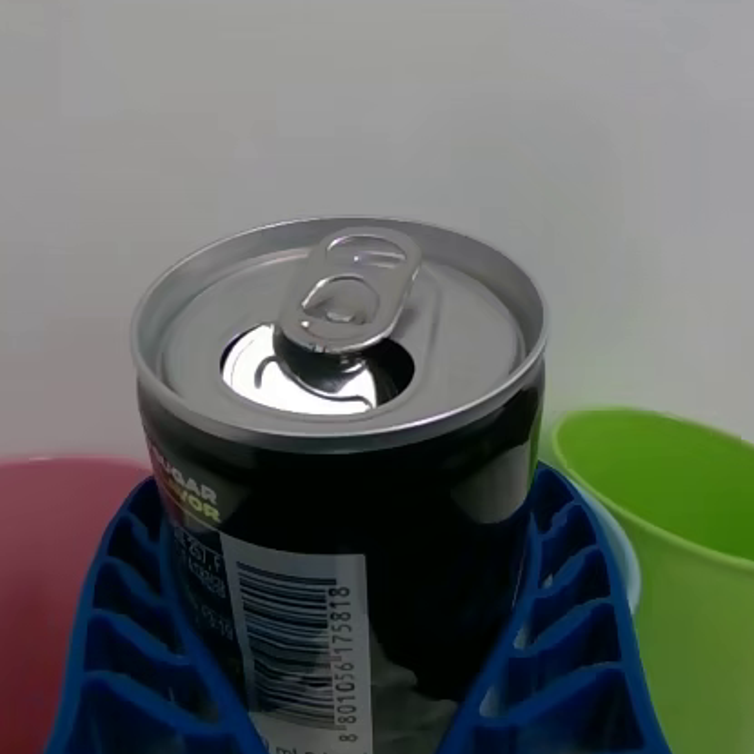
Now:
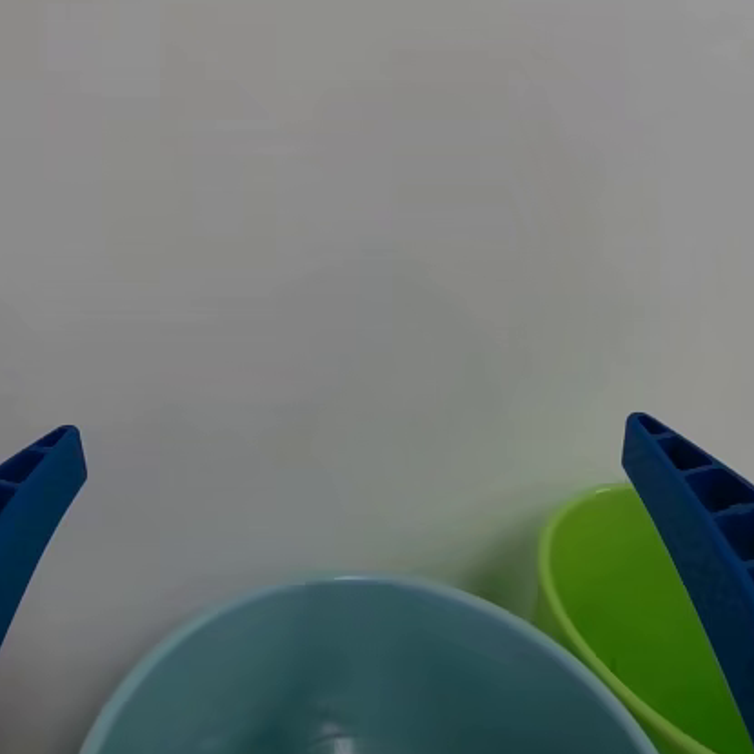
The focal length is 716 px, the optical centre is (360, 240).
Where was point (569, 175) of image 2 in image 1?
[586, 176]
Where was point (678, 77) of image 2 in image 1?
[668, 113]
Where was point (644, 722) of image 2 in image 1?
[613, 519]
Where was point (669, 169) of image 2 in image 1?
[660, 179]
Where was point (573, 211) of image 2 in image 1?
[588, 201]
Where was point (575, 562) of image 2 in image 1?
[579, 461]
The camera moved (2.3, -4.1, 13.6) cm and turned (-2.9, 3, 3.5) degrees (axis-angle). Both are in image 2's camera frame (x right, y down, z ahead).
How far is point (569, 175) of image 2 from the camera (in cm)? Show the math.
In image 1: (586, 176)
Lens distortion: small
Corrected for the turn = (586, 176) rotated by (2.9, -3, -3.5) degrees = (541, 128)
Parallax in y = 128 - 175 = -47 px
Pixels from centre = 128 - 240 = -112 px
Depth = (focal length * move down - pixels from centre * move ahead) / parallax = (716 * (-4.1) - (-112) * 13.6) / (-47) = (-2935.6 - (-1523.2)) / (-47) = -1412.4 / (-47) = 30.1 cm
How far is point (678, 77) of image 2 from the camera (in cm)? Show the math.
In image 1: (668, 113)
Lens distortion: small
Corrected for the turn = (668, 113) rotated by (2.9, -3, -3.5) degrees = (618, 61)
Parallax in x = 618 - 678 = -60 px
Pixels from centre = 618 - 360 = 258 px
Depth = (focal length * move right - pixels from centre * move ahead) / parallax = (716 * 2.3 - 258 * 13.6) / (-60) = (1646.8 - 3508.8) / (-60) = -1862 / (-60) = 31.0 cm
